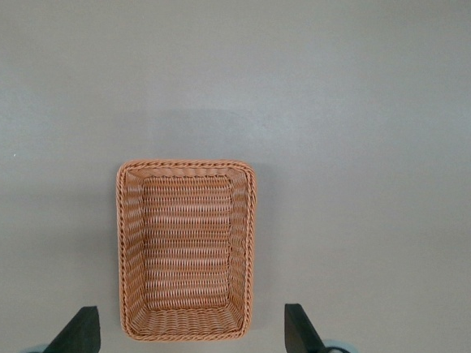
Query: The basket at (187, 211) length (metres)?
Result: 0.338 m.
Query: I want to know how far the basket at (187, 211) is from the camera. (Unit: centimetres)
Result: 61.4 cm.
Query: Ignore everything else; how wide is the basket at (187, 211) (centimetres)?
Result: 24.1 cm.
